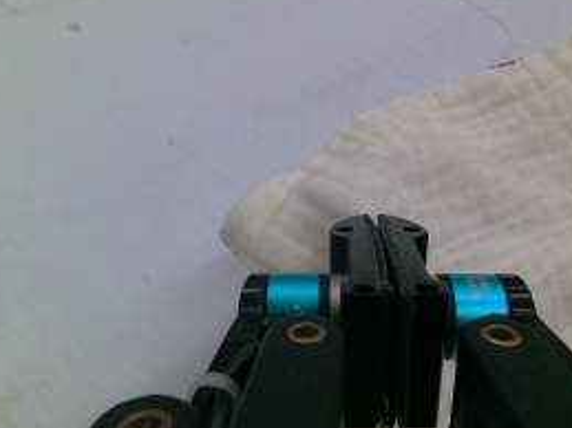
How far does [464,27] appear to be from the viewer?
26.1 centimetres

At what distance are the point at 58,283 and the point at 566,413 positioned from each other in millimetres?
163

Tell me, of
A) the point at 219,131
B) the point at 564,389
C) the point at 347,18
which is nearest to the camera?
the point at 564,389

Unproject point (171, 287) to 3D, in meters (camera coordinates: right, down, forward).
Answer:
(-0.040, 0.026, 0.170)

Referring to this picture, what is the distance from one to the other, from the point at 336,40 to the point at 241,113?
73 mm

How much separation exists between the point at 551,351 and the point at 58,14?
285mm

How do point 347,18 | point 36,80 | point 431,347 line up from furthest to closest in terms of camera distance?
point 347,18, point 36,80, point 431,347

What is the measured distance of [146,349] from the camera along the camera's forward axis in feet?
0.52

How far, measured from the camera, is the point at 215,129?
216 millimetres

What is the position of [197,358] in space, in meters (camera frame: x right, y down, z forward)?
(-0.028, 0.046, 0.155)

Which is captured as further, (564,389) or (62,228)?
(62,228)

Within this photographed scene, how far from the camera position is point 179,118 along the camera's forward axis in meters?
0.22

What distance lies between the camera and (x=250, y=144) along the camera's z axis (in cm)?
21.0

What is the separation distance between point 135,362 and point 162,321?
1.6cm

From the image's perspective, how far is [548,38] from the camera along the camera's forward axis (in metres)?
0.26

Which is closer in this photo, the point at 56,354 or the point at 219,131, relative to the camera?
the point at 56,354

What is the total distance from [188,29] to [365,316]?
0.22m

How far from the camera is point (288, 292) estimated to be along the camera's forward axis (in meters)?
0.09

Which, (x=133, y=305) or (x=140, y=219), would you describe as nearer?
(x=133, y=305)

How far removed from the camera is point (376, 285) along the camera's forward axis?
0.268 feet

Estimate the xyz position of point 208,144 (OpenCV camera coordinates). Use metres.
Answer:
(-0.032, -0.030, 0.210)

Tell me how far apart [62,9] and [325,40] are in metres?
0.14

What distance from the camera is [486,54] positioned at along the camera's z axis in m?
0.25
